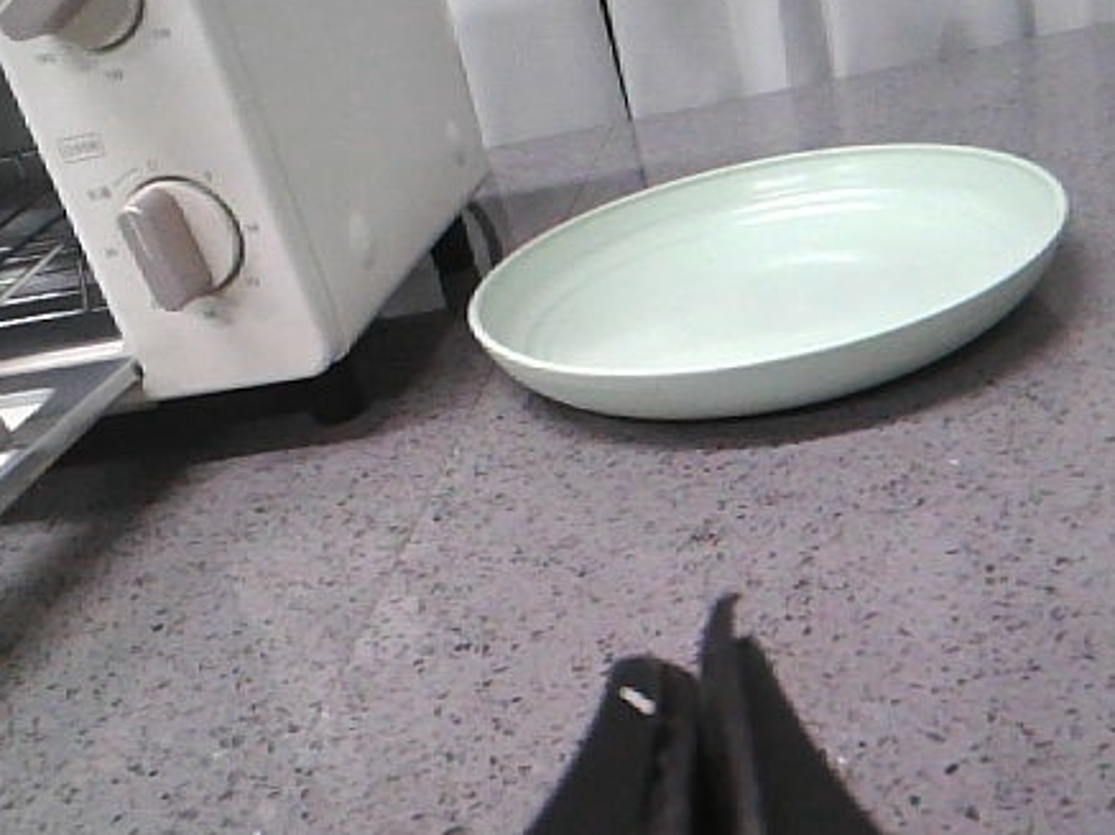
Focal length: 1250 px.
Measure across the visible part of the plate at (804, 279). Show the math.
Real span ≈ 18.3 cm
Edge pixels: (481, 342), (1059, 226)
Span in pixels = sqrt((1059 - 481)^2 + (342 - 226)^2) = 590 px
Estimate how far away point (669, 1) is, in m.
0.721
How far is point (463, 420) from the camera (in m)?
0.407
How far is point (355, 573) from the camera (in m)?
0.333
